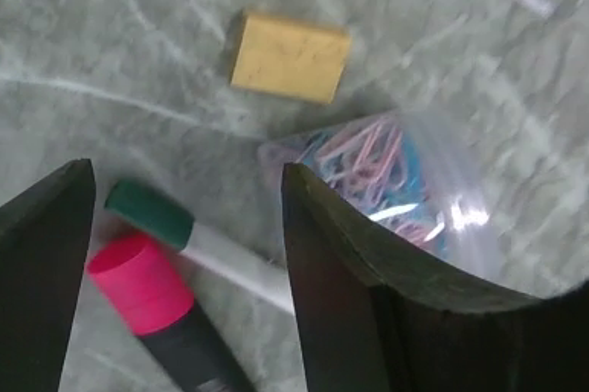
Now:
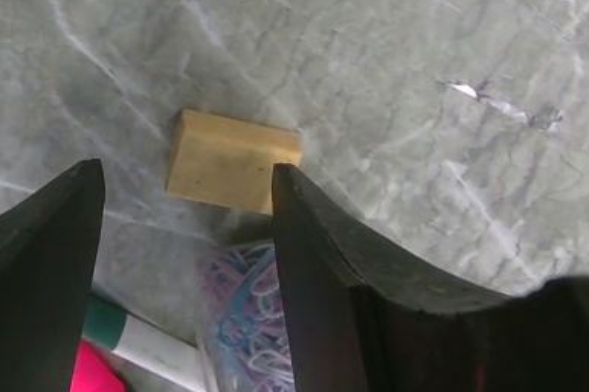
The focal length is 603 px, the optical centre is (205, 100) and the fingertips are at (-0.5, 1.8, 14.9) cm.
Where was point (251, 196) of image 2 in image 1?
[307, 83]
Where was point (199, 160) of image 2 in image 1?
[260, 46]
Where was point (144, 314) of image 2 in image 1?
[209, 222]
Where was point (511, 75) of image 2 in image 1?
out of view
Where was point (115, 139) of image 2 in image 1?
[183, 41]
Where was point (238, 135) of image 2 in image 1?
[293, 27]
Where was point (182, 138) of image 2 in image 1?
[245, 29]
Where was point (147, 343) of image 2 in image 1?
[213, 245]
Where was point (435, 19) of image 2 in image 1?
out of view
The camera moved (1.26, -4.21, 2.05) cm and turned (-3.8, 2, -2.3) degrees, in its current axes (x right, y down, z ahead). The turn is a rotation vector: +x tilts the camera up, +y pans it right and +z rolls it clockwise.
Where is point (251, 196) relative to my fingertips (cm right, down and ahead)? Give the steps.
Match in image 1: (307, 83)
Lens distortion: small
Corrected for the turn = (307, 83) rotated by (3.8, -2, 2.3) degrees = (287, 47)
Shift in y = 47 − 196 = -149 px
Pixels from centre = 47 − 100 = -53 px
Depth = (focal length × move down − pixels from centre × move ahead) ÷ shift = (603 × (-4.21) − (-53) × 2.05) ÷ (-149) = (-2538.63 − (-108.65)) ÷ (-149) = -2429.98 ÷ (-149) = 16.3 cm
Right of the camera = (x − centre x) × depth ÷ focal length = (251 − 205) × 16.3 ÷ 603 = 1.2 cm
Down from the camera = (y − centre y) × depth ÷ focal length = (196 − 100) × 16.3 ÷ 603 = 2.6 cm
Offset = (right, down, depth) − fingertips = (1.2, 2.6, 16.3) − (-0.5, 1.8, 14.9) = (1.7, 0.8, 1.4) cm
Is that point where the fingertips would close? maybe
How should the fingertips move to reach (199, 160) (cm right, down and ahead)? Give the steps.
Match in image 1: (260, 46)
Lens distortion: small
Corrected for the turn = (260, 46) rotated by (3.8, -2, 2.3) degrees = (242, 7)
Shift in y = 7 − 160 = -153 px
Pixels from centre = 7 − 100 = -93 px
Depth = (focal length × move down − pixels from centre × move ahead) ÷ shift = (603 × (-4.21) − (-93) × 2.05) ÷ (-153) = (-2538.63 − (-190.65)) ÷ (-153) = -2347.98 ÷ (-153) = 15.3 cm
Right of the camera = (x − centre x) × depth ÷ focal length = (199 − 205) × 15.3 ÷ 603 = -0.2 cm
Down from the camera = (y − centre y) × depth ÷ focal length = (160 − 100) × 15.3 ÷ 603 = 1.5 cm
Offset = (right, down, depth) − fingertips = (-0.2, 1.5, 15.3) − (-0.5, 1.8, 14.9) = (0.3, -0.3, 0.4) cm
Is that point where the fingertips would close? maybe
